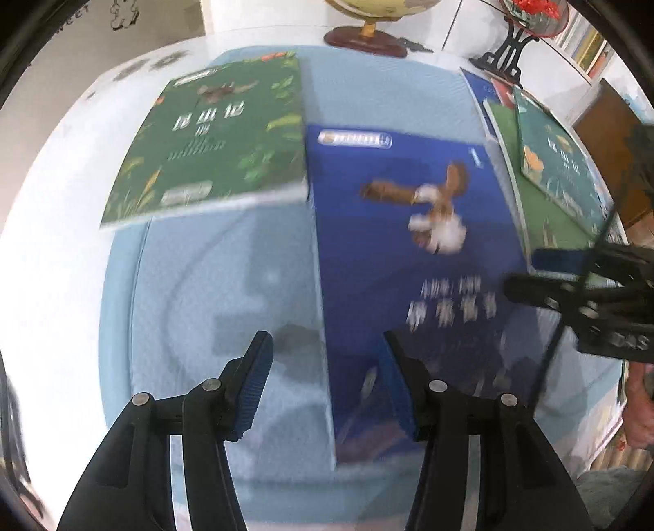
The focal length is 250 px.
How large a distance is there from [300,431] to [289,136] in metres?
0.184

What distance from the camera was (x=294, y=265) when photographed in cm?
14.0

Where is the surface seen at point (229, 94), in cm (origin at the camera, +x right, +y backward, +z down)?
(-8.8, -17.9, -16.6)

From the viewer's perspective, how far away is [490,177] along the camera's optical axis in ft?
0.575

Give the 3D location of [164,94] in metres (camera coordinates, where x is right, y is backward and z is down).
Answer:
(-0.183, -0.189, -0.205)

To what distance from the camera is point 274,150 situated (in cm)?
15.3

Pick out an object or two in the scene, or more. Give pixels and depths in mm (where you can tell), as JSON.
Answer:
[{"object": "dark green insect book", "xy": [220, 138], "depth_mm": 159}, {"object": "white table", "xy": [53, 261]}, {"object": "black stand", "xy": [507, 56]}, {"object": "light blue mat", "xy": [229, 302], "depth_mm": 130}]

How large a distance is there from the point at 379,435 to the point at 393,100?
27.7cm

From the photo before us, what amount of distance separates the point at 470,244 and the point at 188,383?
0.635 feet

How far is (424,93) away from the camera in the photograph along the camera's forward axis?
8.54 inches

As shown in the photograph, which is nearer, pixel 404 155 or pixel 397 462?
pixel 397 462

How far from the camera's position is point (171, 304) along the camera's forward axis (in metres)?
0.126

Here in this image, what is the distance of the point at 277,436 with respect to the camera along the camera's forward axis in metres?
0.110

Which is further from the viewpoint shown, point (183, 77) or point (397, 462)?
point (183, 77)

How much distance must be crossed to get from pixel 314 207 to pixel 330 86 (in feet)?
0.512

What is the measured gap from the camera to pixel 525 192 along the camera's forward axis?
6.84 inches

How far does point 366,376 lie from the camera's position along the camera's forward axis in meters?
0.120

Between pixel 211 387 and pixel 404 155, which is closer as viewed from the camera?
pixel 211 387
